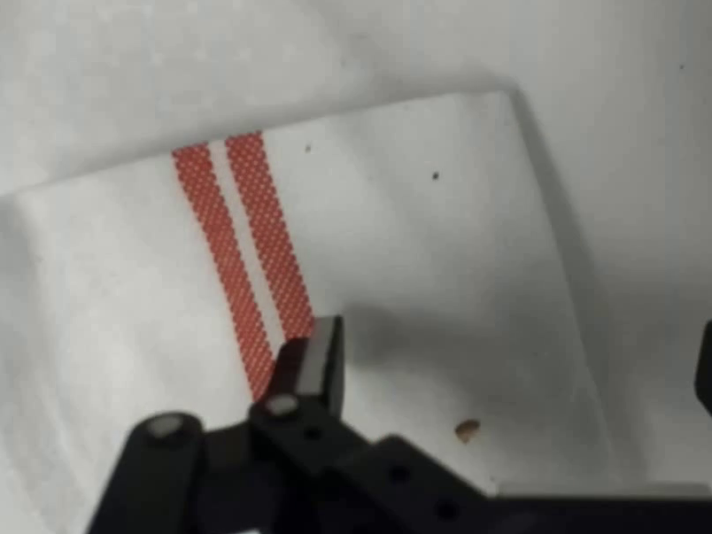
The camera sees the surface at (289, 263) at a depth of 183 mm.
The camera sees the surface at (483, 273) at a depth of 178 mm.
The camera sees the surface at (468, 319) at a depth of 182 mm.
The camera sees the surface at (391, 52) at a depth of 167 mm.
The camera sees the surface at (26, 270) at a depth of 193 mm.
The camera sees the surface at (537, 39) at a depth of 161 mm.
